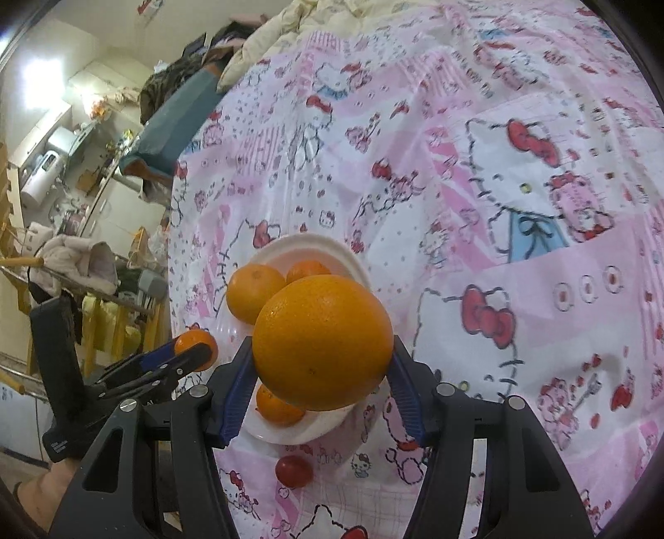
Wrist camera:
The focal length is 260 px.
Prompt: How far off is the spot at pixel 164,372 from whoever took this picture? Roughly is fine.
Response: 16 cm

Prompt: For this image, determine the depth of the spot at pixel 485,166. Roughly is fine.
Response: 16 cm

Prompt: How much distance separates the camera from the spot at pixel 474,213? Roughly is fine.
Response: 16 cm

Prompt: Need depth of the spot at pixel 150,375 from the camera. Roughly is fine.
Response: 15 cm

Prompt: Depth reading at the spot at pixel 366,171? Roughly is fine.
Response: 25 cm

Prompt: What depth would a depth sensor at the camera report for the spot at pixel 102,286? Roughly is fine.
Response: 100 cm

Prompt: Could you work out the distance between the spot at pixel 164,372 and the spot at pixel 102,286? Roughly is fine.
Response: 136 cm

